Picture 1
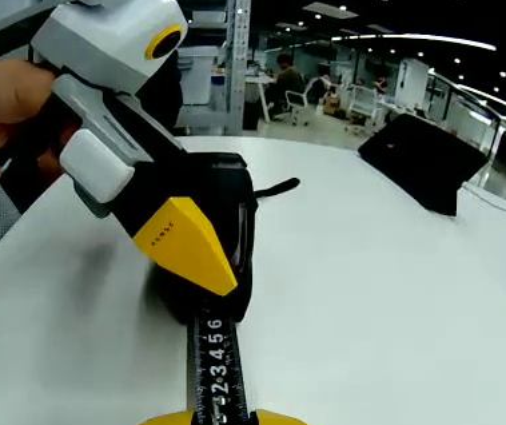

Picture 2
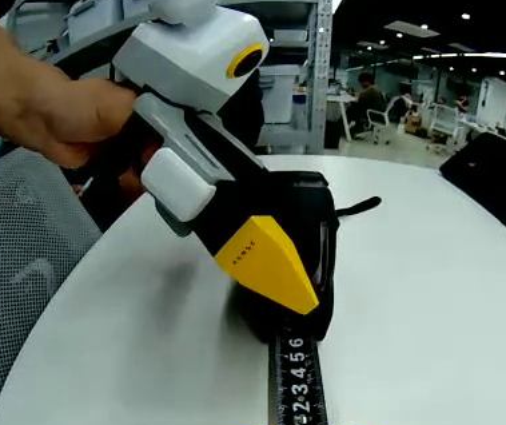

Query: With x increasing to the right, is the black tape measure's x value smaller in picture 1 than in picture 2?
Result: Yes
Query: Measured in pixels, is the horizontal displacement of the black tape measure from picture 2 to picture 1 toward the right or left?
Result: Left
